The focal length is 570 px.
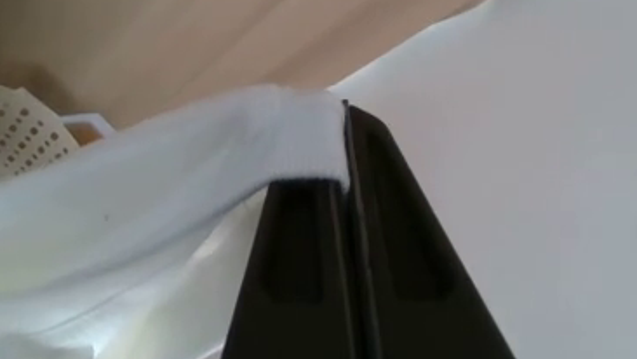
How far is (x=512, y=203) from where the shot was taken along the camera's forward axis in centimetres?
85.5

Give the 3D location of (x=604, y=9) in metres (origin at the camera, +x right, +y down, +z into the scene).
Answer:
(0.413, -0.246, 0.812)

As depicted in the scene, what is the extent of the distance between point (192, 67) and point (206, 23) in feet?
0.560

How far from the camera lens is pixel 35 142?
1.132 m

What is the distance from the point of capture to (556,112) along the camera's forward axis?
0.835 m

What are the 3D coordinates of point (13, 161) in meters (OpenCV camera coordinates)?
(-0.649, -0.039, 1.160)

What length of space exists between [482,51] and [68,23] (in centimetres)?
82.8

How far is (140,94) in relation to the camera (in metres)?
1.381

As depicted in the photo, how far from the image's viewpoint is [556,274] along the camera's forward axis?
780 mm

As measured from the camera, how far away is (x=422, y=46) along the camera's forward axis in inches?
42.79

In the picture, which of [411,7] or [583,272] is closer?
[583,272]

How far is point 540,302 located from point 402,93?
0.474 m

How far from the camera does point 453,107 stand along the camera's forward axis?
98.5cm

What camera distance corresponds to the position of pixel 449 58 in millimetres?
1019

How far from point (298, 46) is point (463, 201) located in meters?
0.502

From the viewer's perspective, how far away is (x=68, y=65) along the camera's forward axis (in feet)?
4.177

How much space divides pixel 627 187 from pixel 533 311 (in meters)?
0.205

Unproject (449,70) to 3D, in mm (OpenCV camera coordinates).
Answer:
(235, -197, 1012)

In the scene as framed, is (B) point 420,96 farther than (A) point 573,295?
Yes

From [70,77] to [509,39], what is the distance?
993mm

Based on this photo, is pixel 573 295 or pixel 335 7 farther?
pixel 335 7
